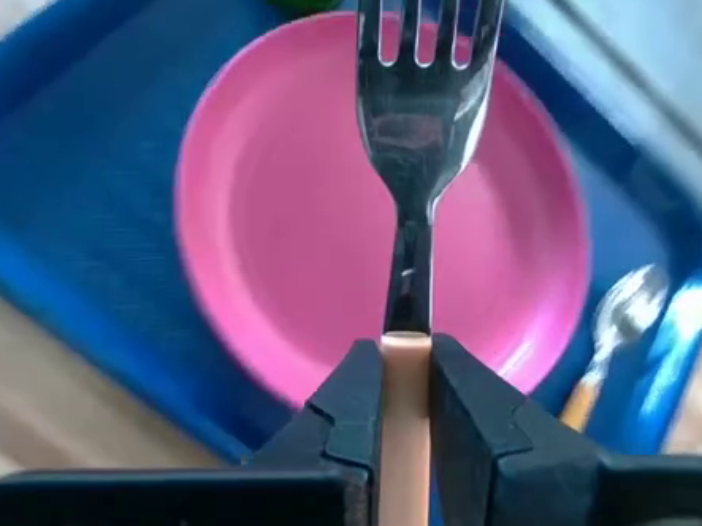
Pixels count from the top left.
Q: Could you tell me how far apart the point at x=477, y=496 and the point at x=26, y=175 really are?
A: 28.3 centimeters
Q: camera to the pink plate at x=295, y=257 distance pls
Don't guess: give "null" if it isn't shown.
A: 29.5 centimeters
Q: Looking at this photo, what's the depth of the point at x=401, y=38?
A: 11.6 centimeters
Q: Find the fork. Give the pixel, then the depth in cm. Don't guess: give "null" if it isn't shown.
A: x=420, y=129, 11.4 centimeters
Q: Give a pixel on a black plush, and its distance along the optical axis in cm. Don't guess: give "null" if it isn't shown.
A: null
